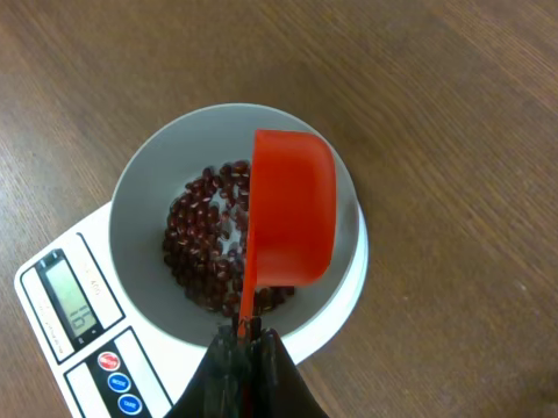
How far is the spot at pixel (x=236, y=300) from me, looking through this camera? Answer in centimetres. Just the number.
21.0
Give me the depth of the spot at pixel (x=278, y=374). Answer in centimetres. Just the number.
6.8
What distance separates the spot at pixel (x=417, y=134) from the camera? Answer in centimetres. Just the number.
27.7
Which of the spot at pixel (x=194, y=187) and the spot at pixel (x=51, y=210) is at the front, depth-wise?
spot at pixel (x=194, y=187)
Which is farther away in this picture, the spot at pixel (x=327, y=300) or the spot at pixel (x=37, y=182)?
spot at pixel (x=37, y=182)
